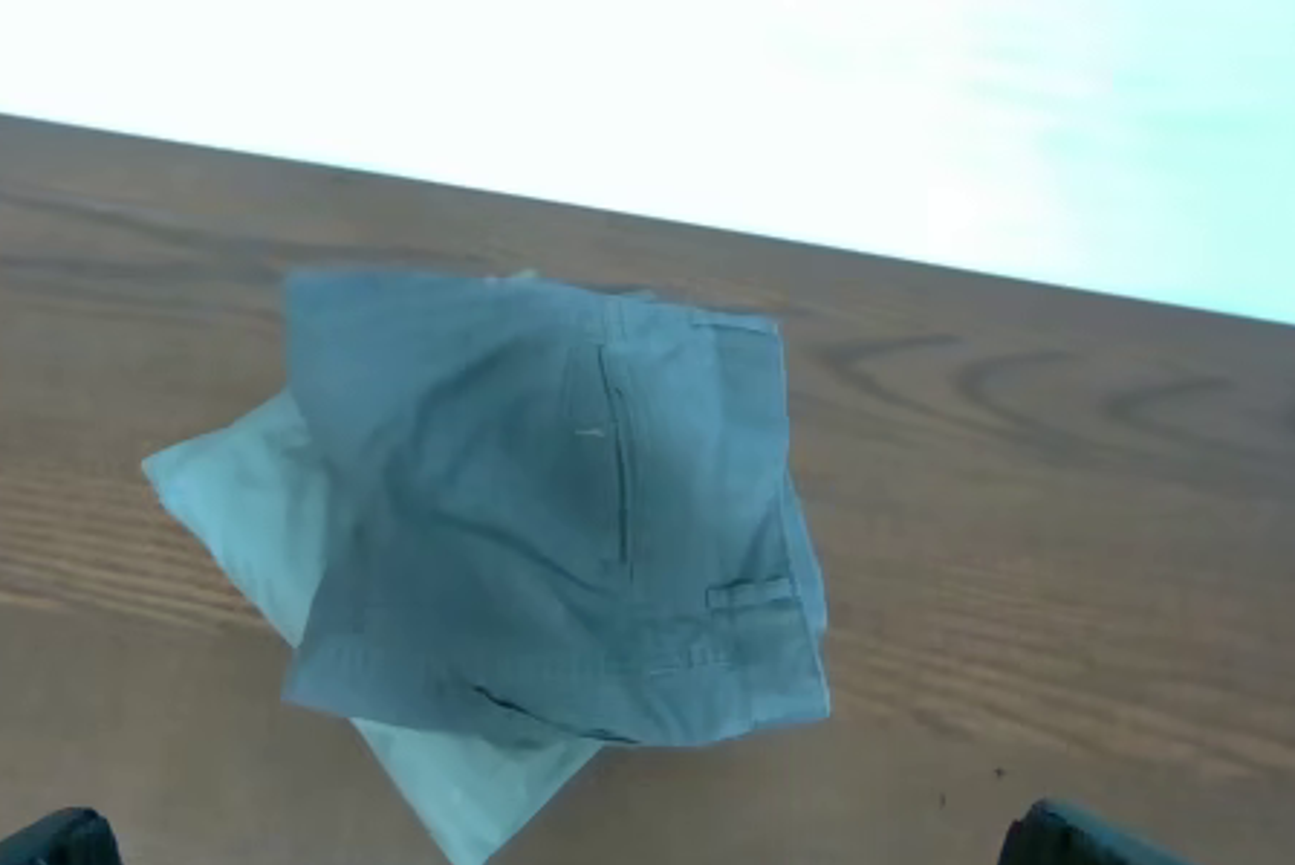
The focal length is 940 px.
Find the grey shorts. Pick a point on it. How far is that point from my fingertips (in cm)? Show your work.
Where the fingertips would meet: at (556, 855), depth ~ 9.5 cm
Grey shorts: at (568, 591), depth ~ 43.1 cm
Forward = object depth - fingertip depth = 43.1 - 9.5 = 33.6 cm
Right of the fingertips ~ 0.2 cm
Down from the fingertips ~ -0.2 cm
Distance = sqrt(forward**2 + right**2 + down**2) = sqrt(33.6**2 + 0.2**2 + (-0.2)**2) = 33.6 cm
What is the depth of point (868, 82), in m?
0.564
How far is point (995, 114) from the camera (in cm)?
57.4
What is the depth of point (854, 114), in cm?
58.5
